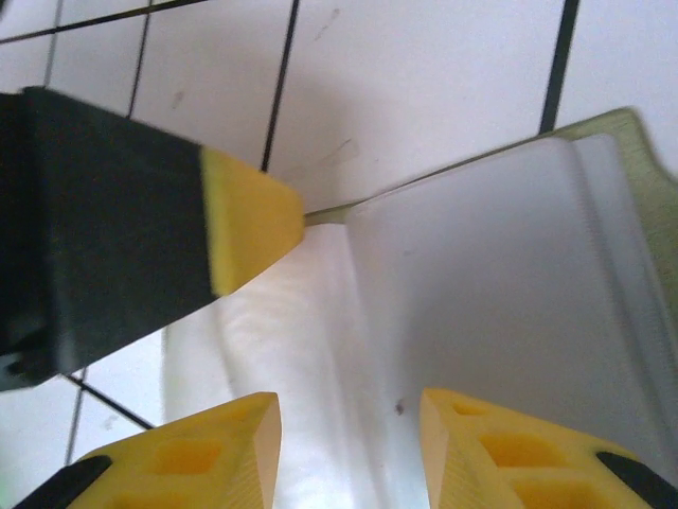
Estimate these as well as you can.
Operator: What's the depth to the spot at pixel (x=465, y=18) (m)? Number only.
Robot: 0.129
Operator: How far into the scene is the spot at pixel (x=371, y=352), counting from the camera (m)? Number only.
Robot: 0.136
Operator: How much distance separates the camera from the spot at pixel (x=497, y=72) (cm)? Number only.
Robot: 12.3
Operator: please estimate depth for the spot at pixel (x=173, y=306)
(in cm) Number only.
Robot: 9.3
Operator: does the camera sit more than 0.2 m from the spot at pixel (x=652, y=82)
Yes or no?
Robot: no
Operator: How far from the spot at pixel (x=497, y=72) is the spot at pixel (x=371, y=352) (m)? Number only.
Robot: 0.094
